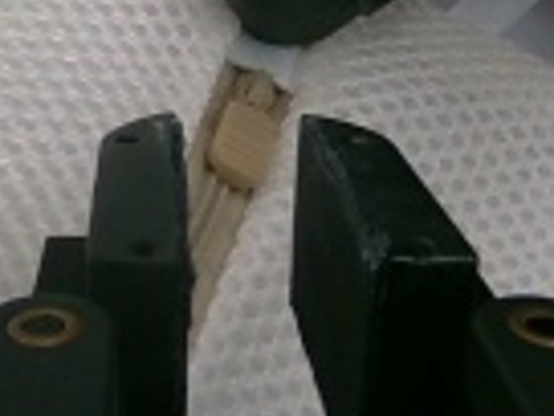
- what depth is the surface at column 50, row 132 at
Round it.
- around 14 centimeters
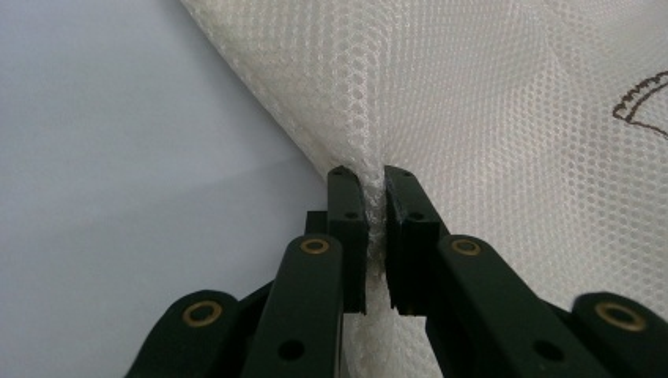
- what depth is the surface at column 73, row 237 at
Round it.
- around 10 centimeters
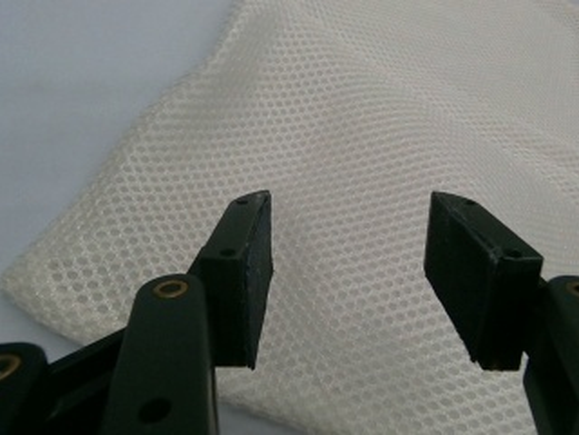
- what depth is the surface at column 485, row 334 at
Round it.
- around 8 centimeters
